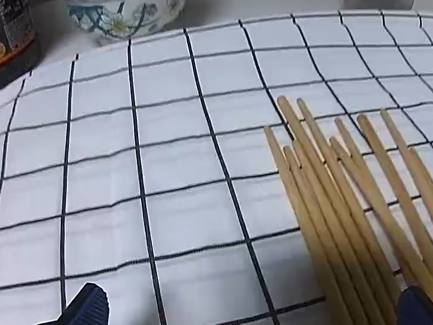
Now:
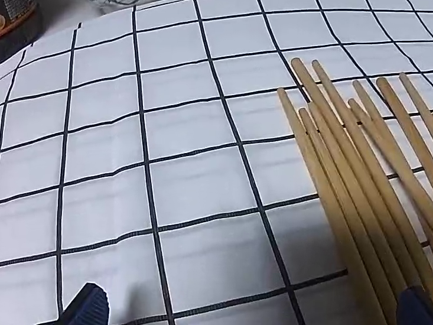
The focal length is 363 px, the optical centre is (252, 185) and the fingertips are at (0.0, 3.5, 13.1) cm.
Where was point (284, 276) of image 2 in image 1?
[268, 302]
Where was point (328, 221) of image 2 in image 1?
[309, 252]
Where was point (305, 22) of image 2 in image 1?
[291, 59]
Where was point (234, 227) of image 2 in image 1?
[223, 258]
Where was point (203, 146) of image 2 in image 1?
[195, 181]
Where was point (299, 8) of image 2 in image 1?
[286, 45]
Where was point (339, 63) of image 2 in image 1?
[322, 100]
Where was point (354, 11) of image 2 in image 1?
[338, 47]
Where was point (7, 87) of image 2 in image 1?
[9, 115]
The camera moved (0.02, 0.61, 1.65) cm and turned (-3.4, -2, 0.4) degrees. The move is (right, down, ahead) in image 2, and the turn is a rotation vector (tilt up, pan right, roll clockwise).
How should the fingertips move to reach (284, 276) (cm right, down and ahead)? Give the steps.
Match in image 1: (268, 302)
Lens distortion: small
Without the rotation = (268, 302) rotated by (3.4, 2, -0.4) degrees = (281, 279)
Shift in x = 281 - 284 = -3 px, too small to triangulate
Depth ~ 14.1 cm
Right of the camera = (x - centre x) * depth / focal length = (284 - 252) * 14.1 / 363 = 1.2 cm
Down from the camera = (y - centre y) * depth / focal length = (276 - 185) * 14.1 / 363 = 3.5 cm
Offset = (right, down, depth) - fingertips = (1.2, 3.5, 14.1) - (0.0, 3.5, 13.1) = (1.2, 0.0, 1.0) cm
Would closing now pinch that exact spot? maybe
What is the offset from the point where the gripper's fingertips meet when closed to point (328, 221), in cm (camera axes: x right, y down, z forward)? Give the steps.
Match in image 1: (309, 252)
Lens distortion: small
Without the rotation = (309, 252) rotated by (3.4, 2, -0.4) degrees = (322, 230)
Shift in y = 230 - 221 = 9 px, too small to triangulate
Depth ~ 15.6 cm
Right of the camera = (x - centre x) * depth / focal length = (328 - 252) * 15.6 / 363 = 3.3 cm
Down from the camera = (y - centre y) * depth / focal length = (221 - 185) * 15.6 / 363 = 1.5 cm
Offset = (right, down, depth) - fingertips = (3.3, 1.5, 15.6) - (0.0, 3.5, 13.1) = (3.3, -2.0, 2.5) cm
Would closing now pinch that exact spot? no
